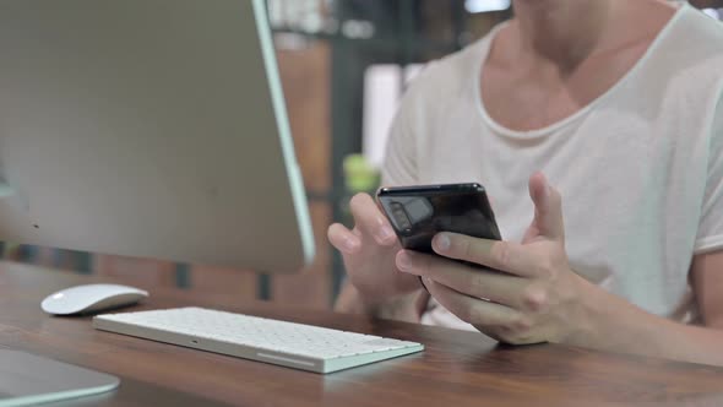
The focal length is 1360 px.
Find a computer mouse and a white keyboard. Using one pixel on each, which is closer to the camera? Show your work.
Computer mouse: at (91, 298), depth ≈ 122.6 cm
White keyboard: at (257, 337), depth ≈ 105.8 cm
Depths: 105.8 < 122.6
Answer: white keyboard
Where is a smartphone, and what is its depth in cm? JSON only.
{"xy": [438, 212], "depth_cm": 100.9}
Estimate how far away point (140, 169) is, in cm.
103.0
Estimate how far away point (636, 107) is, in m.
1.399
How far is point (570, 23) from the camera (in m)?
1.463
